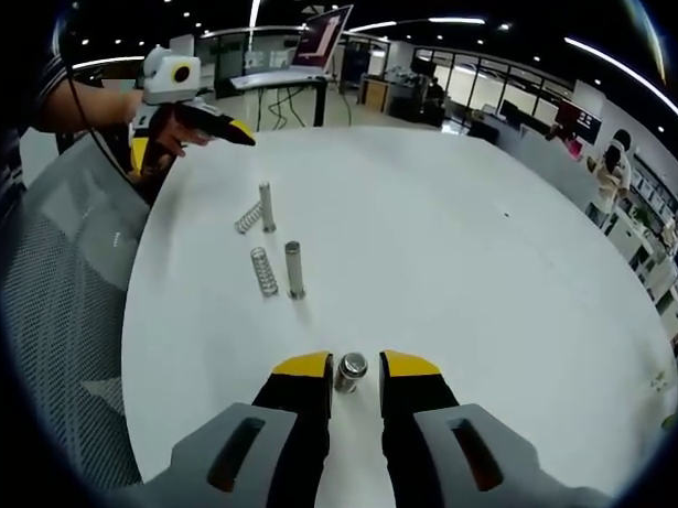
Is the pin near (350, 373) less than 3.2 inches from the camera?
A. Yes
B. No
B.
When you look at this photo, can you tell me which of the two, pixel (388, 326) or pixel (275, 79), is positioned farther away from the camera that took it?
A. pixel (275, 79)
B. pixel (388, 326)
A.
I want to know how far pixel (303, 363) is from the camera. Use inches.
4 inches
